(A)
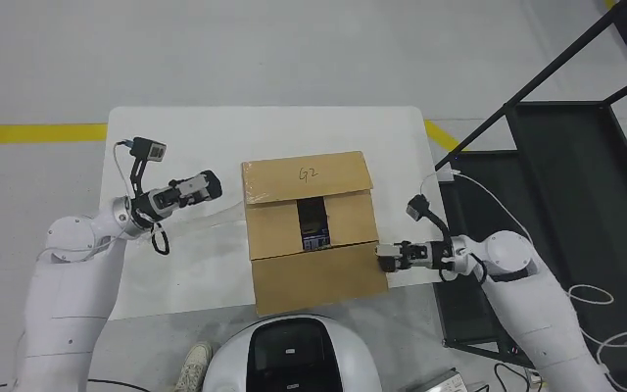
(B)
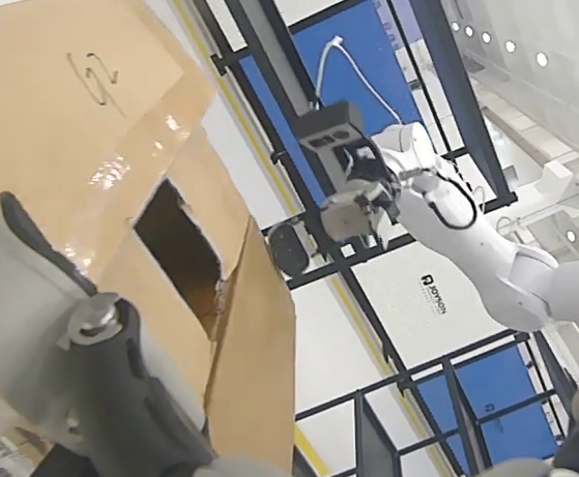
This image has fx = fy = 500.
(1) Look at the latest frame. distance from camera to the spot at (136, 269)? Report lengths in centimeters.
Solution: 29 cm
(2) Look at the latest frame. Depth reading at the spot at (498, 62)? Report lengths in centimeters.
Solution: 585 cm
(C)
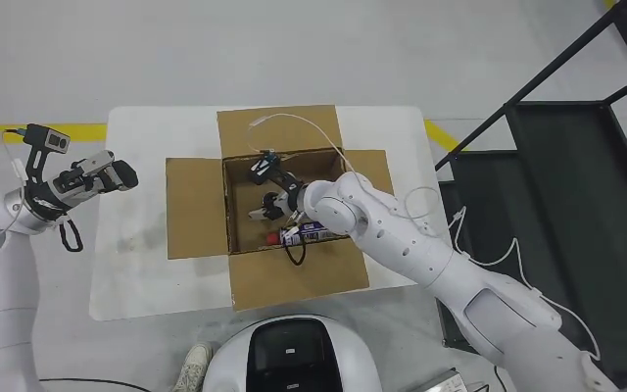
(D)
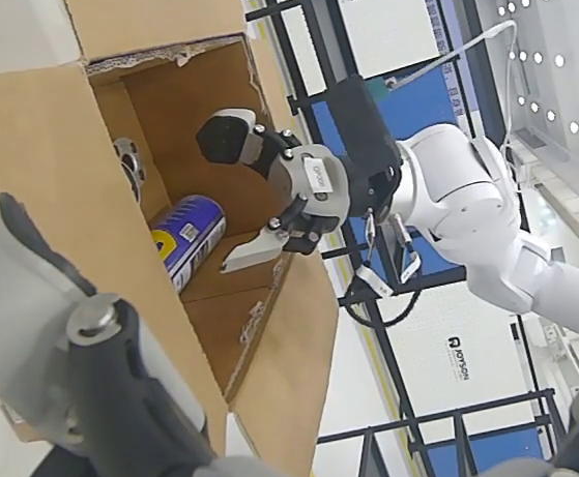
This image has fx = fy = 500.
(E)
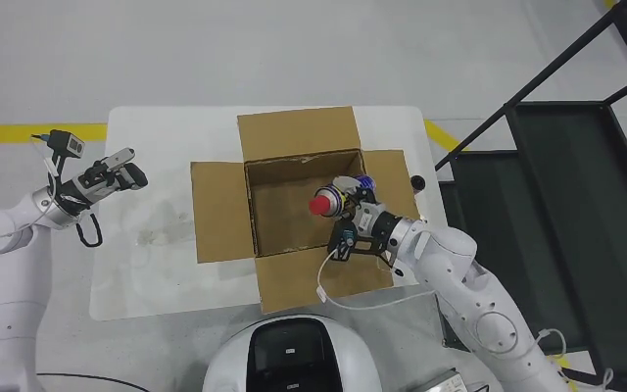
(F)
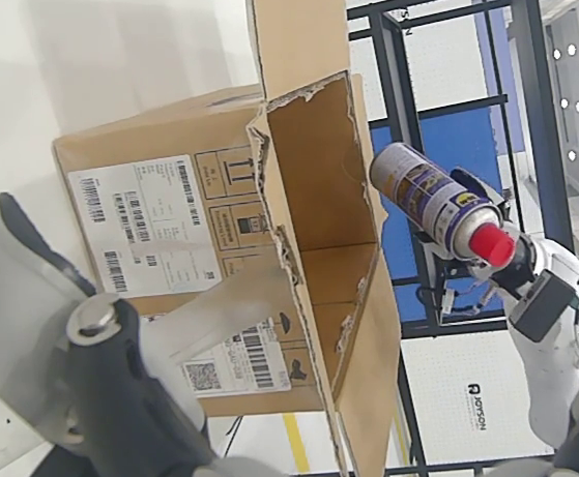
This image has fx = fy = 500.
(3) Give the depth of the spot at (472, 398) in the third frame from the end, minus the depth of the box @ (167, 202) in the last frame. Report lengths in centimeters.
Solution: 334 cm
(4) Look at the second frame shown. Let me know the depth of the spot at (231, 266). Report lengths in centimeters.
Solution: 42 cm
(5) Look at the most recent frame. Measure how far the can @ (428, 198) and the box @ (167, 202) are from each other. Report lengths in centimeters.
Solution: 25 cm
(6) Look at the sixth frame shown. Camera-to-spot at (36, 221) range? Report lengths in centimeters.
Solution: 36 cm
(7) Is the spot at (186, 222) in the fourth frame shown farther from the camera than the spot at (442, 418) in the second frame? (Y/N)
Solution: N
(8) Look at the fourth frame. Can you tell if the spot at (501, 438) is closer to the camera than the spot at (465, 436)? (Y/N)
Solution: N
